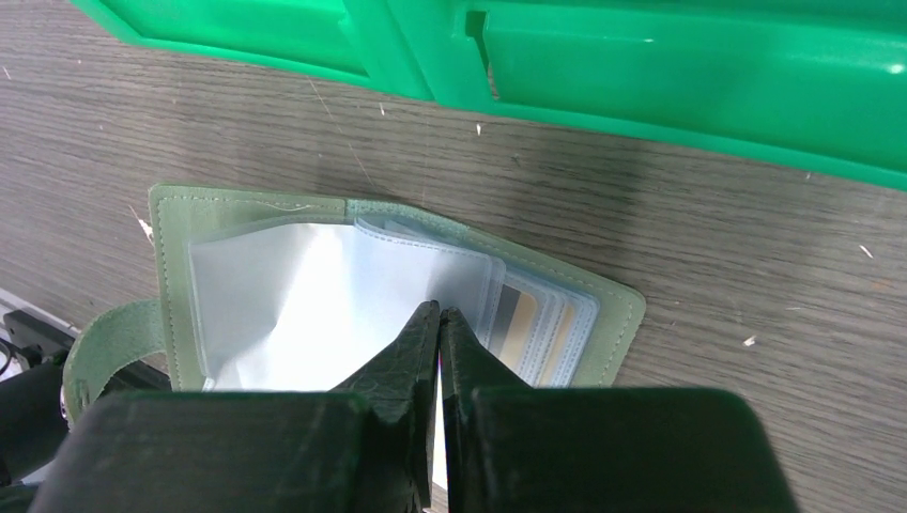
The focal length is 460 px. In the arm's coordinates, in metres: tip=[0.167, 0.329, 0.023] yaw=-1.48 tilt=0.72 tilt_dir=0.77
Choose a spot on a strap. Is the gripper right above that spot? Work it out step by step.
Strap: at (121, 337)
Spot straight below the gripper: (459, 301)
Gap right in the image ≈ -0.086 m
Gap up in the image ≈ -0.004 m
Image right, in the arm's axes = (cos(yaw), sin(yaw)) = (cos(-1.48), sin(-1.48)) = (0.091, -0.996)
Image up, in the arm's axes = (-sin(yaw), cos(yaw)) = (0.996, 0.091)
Move = gap right × image right + gap up × image up = -0.086 × (0.091, -0.996) + (-0.004) × (0.996, 0.091) = (-0.012, 0.085) m
New position = tip + move = (0.167, 0.329) + (-0.012, 0.085) = (0.155, 0.414) m
Distance to move = √((-0.012)² + 0.085²) = 0.086 m
Lined up (within 0.02 m)? 0.086 ≥ 0.02, so no
